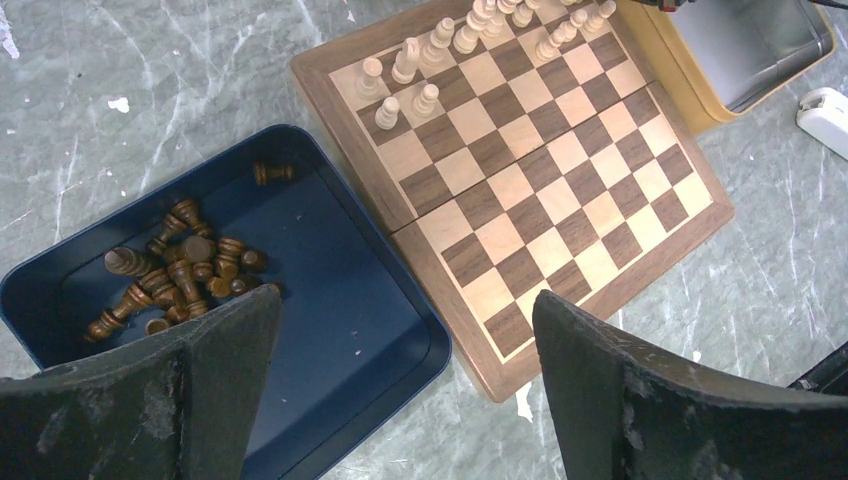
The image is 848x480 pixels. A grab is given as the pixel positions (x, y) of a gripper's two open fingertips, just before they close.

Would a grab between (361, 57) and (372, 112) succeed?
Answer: Yes

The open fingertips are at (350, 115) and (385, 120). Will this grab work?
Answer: No

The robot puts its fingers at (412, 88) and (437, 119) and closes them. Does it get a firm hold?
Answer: Yes

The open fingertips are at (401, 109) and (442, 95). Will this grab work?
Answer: Yes

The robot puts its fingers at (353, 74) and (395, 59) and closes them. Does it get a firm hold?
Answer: No

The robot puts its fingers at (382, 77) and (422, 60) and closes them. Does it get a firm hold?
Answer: Yes

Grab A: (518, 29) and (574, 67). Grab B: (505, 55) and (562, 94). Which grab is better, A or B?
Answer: A

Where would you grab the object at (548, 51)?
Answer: [[530, 41], [563, 55]]

